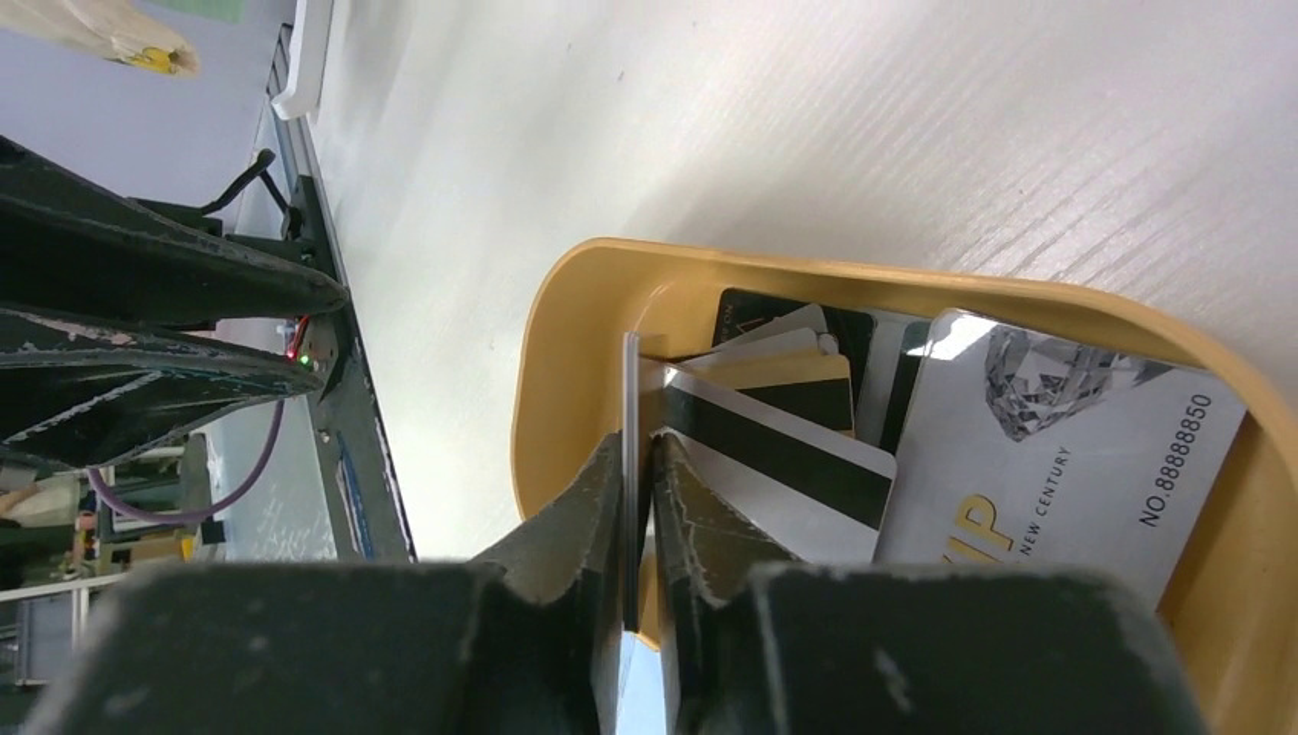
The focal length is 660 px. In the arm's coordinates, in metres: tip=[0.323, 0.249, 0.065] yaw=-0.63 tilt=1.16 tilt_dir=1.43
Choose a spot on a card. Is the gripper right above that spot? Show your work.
Card: at (1070, 437)
Spot straight below the gripper: (757, 437)
Error right in the picture: about 0.074 m
Error up in the picture: about 0.002 m
Picture right, in the arm's axes = (cos(yaw), sin(yaw)) = (cos(-0.63), sin(-0.63)) = (0.808, -0.589)
Picture up, in the arm's axes = (-sin(yaw), cos(yaw)) = (0.589, 0.808)
Move = error right * picture right + error up * picture up = 0.074 * (0.808, -0.589) + 0.002 * (0.589, 0.808) = (0.061, -0.042) m
New position = tip + move = (0.323, 0.249) + (0.061, -0.042) = (0.384, 0.207) m
Length of the move = sqrt(0.061^2 + (-0.042)^2) = 0.074 m
Lined up (within 0.02 m)? 0.074 >= 0.02, so no
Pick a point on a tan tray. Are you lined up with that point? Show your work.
Tan tray: at (623, 284)
Spot straight below the gripper: (757, 437)
Error right in the picture: about -0.050 m
Error up in the picture: about 0.048 m
Picture right, in the arm's axes = (cos(yaw), sin(yaw)) = (cos(-0.63), sin(-0.63)) = (0.808, -0.589)
Picture up, in the arm's axes = (-sin(yaw), cos(yaw)) = (0.589, 0.808)
Move = error right * picture right + error up * picture up = -0.050 * (0.808, -0.589) + 0.048 * (0.589, 0.808) = (-0.012, 0.068) m
New position = tip + move = (0.323, 0.249) + (-0.012, 0.068) = (0.311, 0.317) m
Length of the move = sqrt((-0.012)^2 + 0.068^2) = 0.069 m
Lined up (within 0.02 m)? 0.069 >= 0.02, so no
